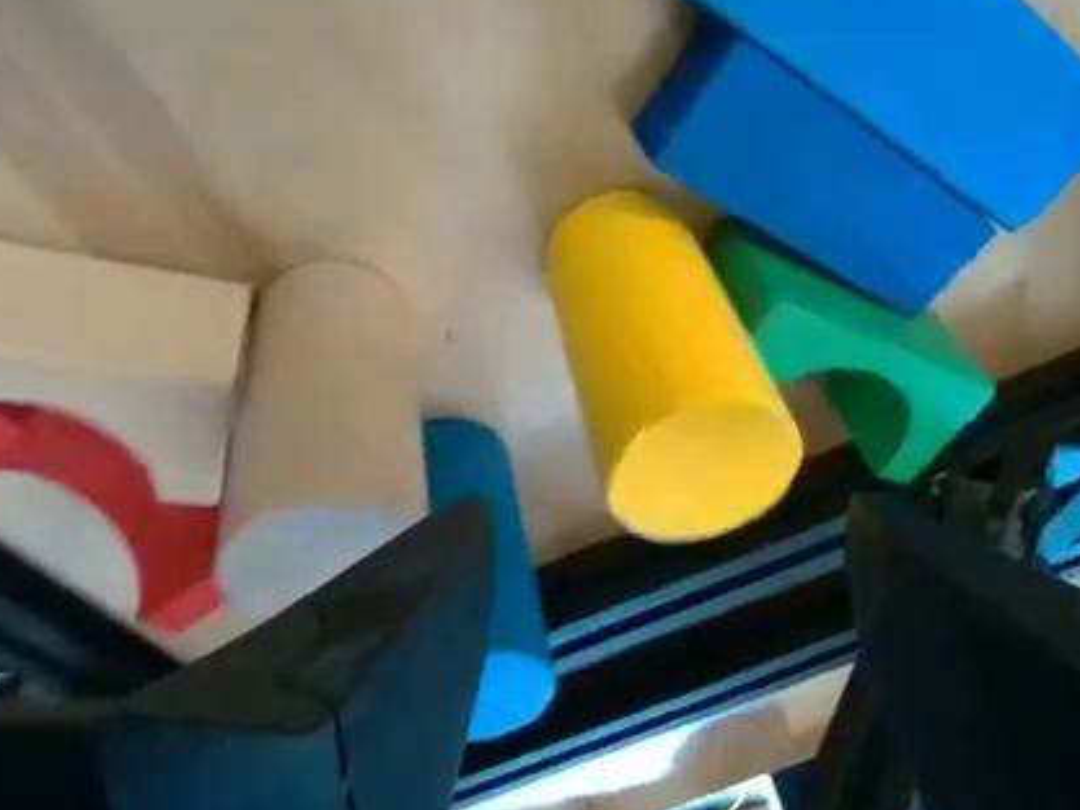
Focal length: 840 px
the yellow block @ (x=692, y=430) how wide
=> about 2.9 cm
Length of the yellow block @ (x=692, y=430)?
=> about 6.3 cm
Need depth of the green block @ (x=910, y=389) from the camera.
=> about 17.1 cm
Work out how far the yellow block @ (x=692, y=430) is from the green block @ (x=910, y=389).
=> about 6.8 cm
